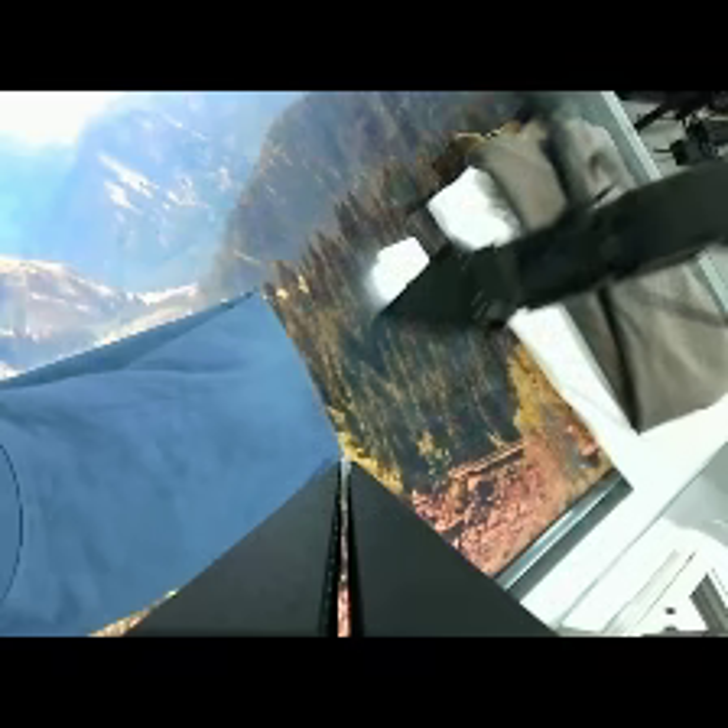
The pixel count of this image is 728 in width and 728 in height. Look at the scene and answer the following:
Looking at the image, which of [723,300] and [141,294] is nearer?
[141,294]

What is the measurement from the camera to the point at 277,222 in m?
0.675

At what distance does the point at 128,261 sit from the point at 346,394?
0.674 feet

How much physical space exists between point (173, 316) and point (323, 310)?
0.137 m

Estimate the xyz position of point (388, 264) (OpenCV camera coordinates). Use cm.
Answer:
(4.6, -10.4, 72.8)

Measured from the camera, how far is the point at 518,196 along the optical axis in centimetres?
80.4

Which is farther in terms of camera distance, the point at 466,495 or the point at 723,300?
the point at 723,300

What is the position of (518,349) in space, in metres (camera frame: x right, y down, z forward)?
(0.179, -0.027, 0.783)

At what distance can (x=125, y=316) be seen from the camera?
1.878ft

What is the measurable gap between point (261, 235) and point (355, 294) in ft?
0.325

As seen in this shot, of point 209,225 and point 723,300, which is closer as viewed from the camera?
point 209,225

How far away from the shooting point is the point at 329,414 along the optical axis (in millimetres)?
642

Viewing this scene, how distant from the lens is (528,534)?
71.9 centimetres

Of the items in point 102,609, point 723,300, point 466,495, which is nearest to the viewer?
point 102,609

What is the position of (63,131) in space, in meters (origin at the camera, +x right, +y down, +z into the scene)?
(-0.209, -0.186, 0.591)

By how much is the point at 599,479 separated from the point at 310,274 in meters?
0.366

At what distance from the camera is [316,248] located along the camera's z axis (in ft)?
2.261

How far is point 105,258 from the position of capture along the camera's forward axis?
22.76 inches

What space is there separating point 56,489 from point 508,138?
58.1 cm

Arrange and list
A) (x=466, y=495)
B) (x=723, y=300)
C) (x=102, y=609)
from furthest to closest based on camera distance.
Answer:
(x=723, y=300)
(x=466, y=495)
(x=102, y=609)

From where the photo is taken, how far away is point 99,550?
1.688ft

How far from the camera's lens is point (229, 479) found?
1.893ft

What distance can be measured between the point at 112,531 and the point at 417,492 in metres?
0.261
